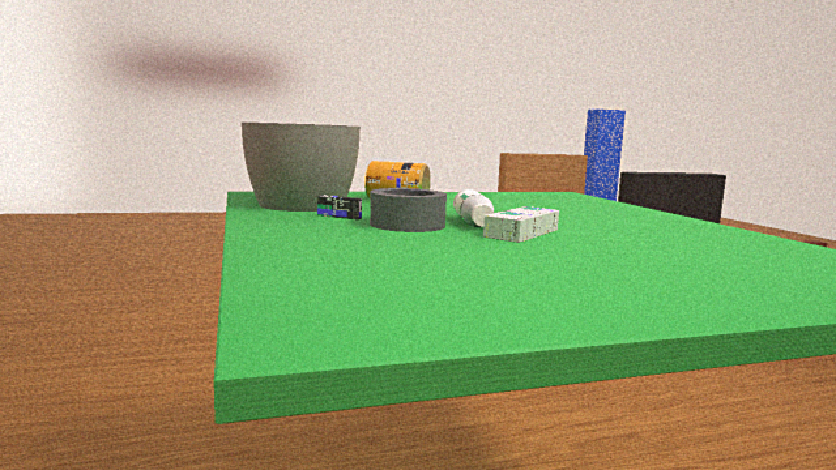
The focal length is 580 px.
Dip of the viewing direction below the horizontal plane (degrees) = 11 degrees
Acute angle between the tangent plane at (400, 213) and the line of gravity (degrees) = 0 degrees
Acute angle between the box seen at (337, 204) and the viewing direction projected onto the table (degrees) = 71 degrees
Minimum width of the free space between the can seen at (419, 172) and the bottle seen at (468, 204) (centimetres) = 13.5 cm
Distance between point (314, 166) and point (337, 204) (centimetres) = 7.6 cm
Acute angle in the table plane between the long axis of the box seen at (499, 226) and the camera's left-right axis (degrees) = 55 degrees
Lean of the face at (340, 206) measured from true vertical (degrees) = 0 degrees
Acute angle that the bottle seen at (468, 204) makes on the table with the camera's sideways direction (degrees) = 85 degrees
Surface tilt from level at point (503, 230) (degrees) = 90 degrees
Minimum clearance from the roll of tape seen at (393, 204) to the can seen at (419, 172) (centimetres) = 15.7 cm
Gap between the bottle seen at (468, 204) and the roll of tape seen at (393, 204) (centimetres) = 2.4 cm
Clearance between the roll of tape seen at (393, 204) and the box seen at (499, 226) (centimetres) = 7.0 cm
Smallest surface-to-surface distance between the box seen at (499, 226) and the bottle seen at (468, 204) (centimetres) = 0.8 cm
